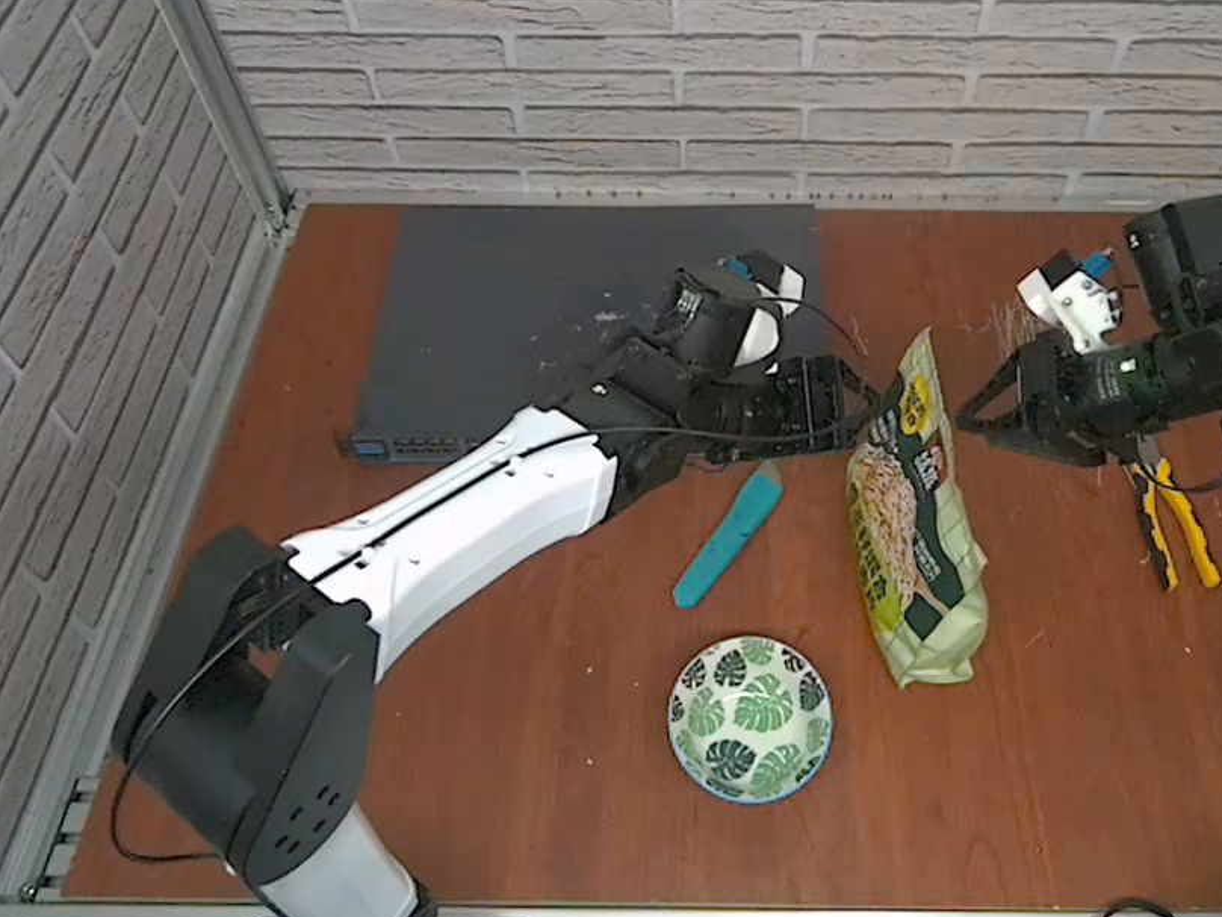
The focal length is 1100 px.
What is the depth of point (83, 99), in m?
0.916
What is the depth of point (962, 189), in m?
1.268
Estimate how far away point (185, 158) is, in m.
1.096
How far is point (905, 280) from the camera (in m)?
1.171
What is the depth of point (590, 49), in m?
1.114
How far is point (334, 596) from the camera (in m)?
0.468
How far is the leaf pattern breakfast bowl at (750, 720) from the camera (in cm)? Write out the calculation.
Edges: (666, 720), (834, 720)
Actual size ≈ 12.8 cm
Size in the image = 834 − 666 = 168 px
Depth = focal length × actual size / size in the image = 1100 × 12.8 / 168 = 83.8 cm
